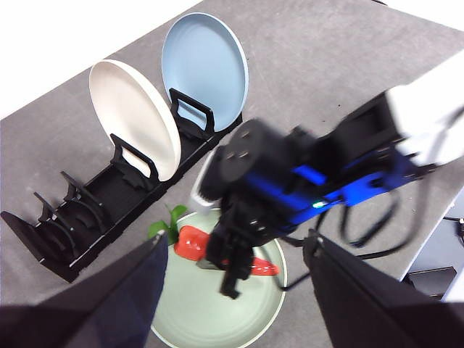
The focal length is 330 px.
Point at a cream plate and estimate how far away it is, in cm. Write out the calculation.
Location: (135, 116)
Edge pixels: (90, 70), (180, 160)
Apparent size = √((180 − 90)² + (160 − 70)²) = 127 px
Physical size ≈ 19.3 cm
Depth = focal length × physical size / apparent size = 330 × 19.3 / 127 = 50.1 cm
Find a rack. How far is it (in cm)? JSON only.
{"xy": [87, 217], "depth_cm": 52.8}
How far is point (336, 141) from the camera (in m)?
0.267
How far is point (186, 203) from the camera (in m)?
0.553
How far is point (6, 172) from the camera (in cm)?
62.9
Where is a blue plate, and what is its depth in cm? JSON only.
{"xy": [202, 62], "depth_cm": 59.1}
